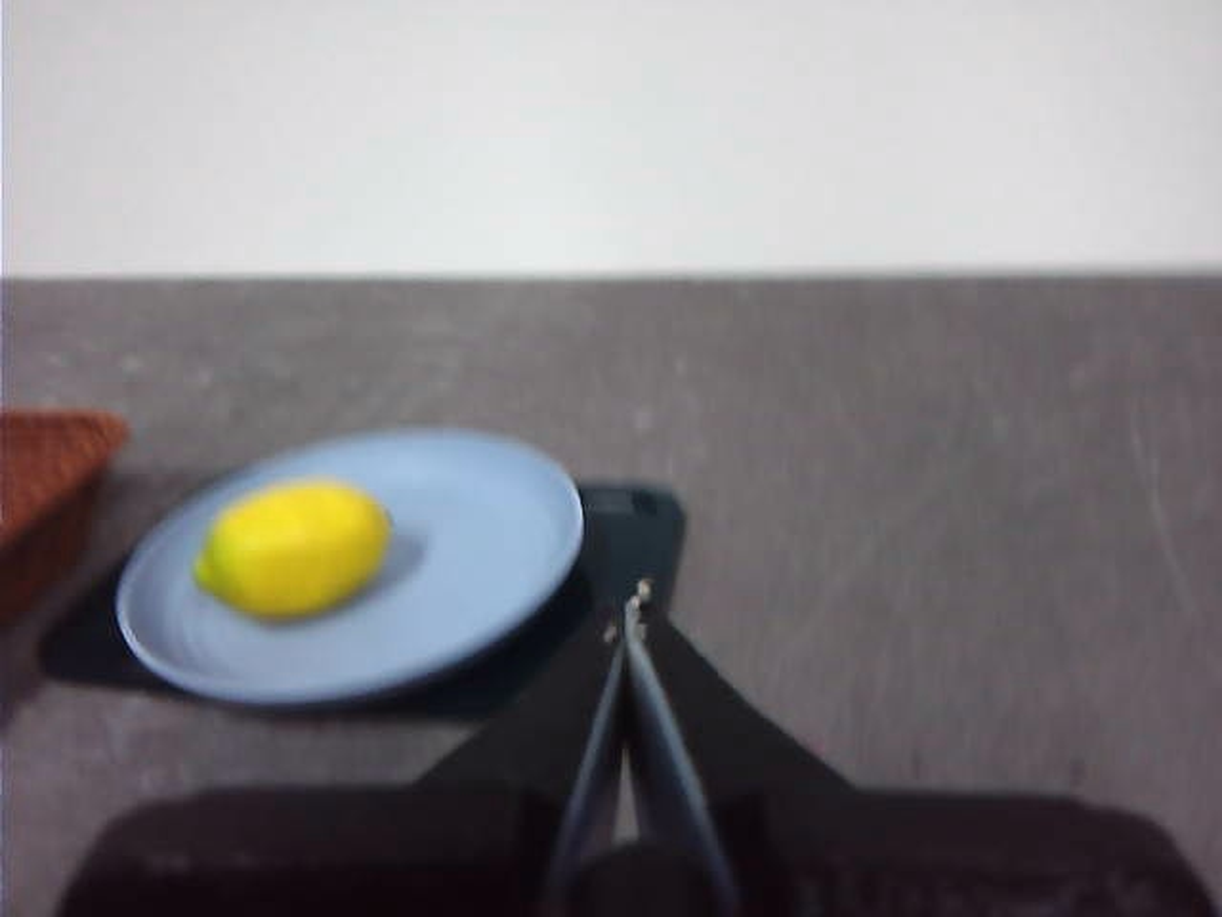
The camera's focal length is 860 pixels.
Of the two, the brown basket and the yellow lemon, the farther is the brown basket.
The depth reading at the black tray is 43.3 centimeters.
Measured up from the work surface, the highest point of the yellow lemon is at 6.2 centimeters.
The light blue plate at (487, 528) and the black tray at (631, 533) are 7.2 centimeters apart.
